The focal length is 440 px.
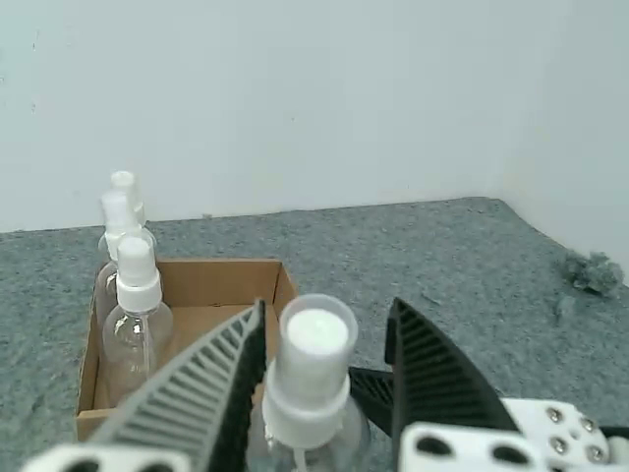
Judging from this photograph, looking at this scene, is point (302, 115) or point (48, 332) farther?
point (302, 115)

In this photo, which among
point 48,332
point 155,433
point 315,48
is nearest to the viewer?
point 155,433

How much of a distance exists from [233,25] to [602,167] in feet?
1.663

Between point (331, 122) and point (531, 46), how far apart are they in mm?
298

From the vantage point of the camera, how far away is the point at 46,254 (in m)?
0.408

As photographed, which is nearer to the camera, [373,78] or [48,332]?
[48,332]

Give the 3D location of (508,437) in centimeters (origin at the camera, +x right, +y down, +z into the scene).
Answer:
(3.2, 3.2, 7.2)

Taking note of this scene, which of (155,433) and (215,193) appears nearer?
(155,433)

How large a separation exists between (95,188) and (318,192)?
0.891 feet

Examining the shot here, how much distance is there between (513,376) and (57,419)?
1.198ft

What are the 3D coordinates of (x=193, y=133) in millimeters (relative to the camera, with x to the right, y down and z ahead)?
(-132, -116, 489)

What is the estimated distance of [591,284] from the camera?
0.544 meters

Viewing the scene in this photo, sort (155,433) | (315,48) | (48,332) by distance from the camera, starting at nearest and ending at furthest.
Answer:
(155,433) < (48,332) < (315,48)

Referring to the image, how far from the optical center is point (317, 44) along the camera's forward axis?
48.7 cm

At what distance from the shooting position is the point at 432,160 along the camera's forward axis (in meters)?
0.649

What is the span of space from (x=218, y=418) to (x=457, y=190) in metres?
0.679

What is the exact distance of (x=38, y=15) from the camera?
363mm

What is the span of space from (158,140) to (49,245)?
150 mm

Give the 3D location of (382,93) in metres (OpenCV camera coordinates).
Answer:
(0.087, -0.181, 0.554)

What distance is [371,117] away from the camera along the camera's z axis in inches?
22.34

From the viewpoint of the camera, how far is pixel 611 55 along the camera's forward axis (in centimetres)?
55.9

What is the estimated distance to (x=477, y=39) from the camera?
559 mm

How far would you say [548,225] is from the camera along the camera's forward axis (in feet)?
2.204
